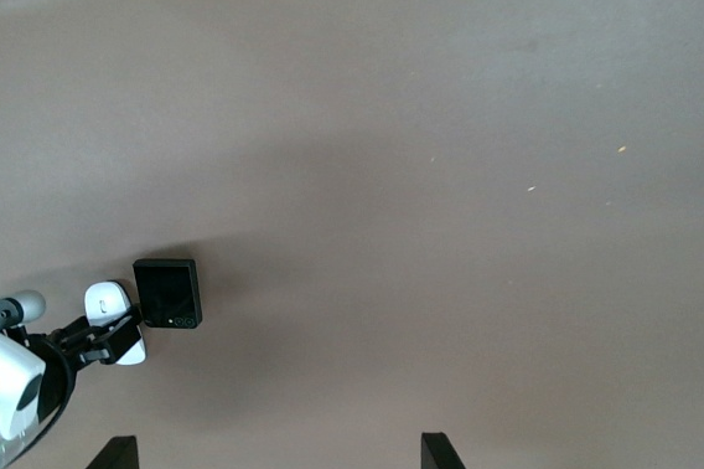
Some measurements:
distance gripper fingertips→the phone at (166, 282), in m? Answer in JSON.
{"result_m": 0.420}
